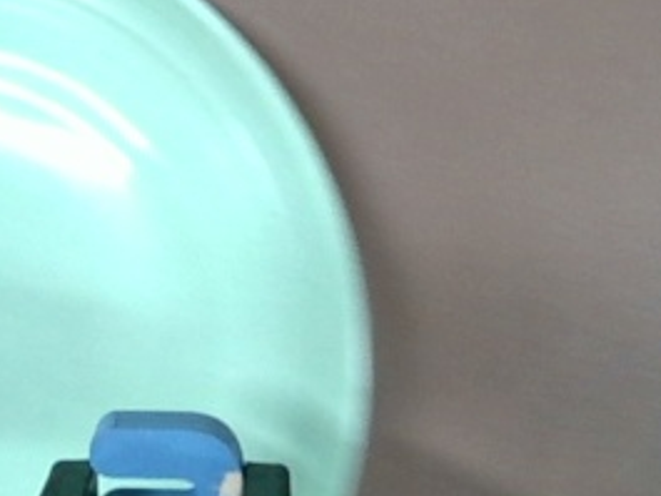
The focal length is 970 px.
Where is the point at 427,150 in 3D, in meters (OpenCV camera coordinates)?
(0.021, -0.022, 0.221)

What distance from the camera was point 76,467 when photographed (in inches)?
6.20

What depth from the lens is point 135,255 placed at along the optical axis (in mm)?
217

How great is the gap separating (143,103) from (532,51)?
0.088 metres

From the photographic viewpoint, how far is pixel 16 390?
0.220m

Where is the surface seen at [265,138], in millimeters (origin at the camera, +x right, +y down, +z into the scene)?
(-14, -23, 199)

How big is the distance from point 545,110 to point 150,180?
90 mm

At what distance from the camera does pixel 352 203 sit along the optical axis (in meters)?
0.222

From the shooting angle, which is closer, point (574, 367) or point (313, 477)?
point (313, 477)

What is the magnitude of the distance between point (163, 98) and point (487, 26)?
7.5 centimetres

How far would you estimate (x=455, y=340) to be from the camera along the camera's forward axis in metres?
0.224

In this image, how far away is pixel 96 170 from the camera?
216 millimetres

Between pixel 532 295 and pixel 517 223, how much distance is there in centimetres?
1.7

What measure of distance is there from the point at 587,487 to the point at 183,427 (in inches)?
4.46

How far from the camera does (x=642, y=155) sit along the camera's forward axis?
0.222m

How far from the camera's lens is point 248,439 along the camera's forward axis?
0.216m

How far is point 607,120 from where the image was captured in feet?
0.726

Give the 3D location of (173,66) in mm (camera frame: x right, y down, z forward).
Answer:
(-34, -39, 204)

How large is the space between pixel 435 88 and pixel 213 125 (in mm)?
52
